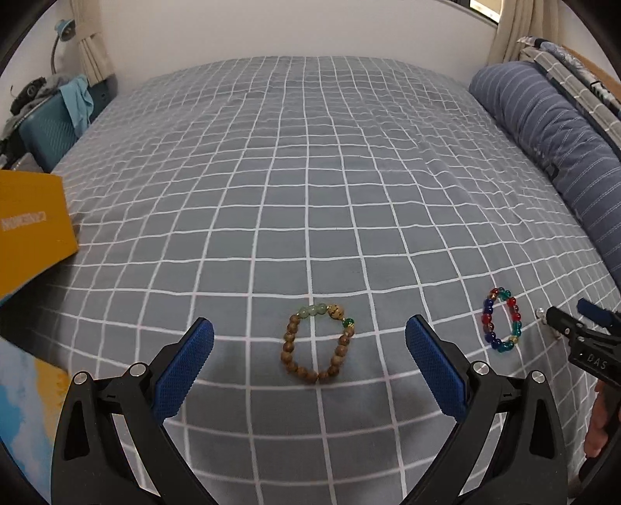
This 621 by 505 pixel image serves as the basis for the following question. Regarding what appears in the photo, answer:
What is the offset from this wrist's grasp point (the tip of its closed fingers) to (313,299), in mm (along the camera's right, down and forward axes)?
(4, 1, 60)

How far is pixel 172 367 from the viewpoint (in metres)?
0.07

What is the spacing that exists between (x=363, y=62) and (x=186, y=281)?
2.835 feet

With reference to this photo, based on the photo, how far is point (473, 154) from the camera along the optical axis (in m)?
0.39

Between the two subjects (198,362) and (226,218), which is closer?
(198,362)

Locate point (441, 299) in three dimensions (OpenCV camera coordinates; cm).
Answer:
(12.0, 4.0, 19.0)

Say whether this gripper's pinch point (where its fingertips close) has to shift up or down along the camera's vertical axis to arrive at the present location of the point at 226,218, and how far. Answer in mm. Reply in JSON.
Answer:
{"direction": "up", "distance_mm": 75}

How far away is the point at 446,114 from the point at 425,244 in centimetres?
55.1

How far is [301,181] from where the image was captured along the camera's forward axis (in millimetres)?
291

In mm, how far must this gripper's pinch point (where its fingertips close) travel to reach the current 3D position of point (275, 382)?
62

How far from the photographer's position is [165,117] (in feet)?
1.53

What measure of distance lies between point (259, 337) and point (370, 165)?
277 mm

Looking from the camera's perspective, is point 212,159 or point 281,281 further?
point 212,159

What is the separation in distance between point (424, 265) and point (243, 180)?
0.775 feet

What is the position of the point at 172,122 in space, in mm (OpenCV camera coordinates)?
(-331, -322, 444)

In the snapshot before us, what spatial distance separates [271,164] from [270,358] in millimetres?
255

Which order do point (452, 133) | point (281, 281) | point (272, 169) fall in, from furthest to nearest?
point (452, 133)
point (272, 169)
point (281, 281)

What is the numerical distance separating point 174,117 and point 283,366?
62.1 centimetres

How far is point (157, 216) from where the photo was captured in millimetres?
251

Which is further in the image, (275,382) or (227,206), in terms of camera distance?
(227,206)

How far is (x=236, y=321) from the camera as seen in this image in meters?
0.18

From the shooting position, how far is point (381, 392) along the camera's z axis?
0.14 m

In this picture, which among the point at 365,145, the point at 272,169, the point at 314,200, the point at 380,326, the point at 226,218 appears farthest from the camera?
the point at 365,145

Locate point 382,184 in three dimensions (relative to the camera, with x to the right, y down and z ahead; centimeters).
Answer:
(9.6, -9.2, 29.2)

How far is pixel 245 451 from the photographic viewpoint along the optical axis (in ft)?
0.38

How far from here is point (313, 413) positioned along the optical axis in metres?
0.14

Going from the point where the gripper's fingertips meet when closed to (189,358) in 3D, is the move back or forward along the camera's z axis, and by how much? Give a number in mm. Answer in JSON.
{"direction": "back", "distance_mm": 46}
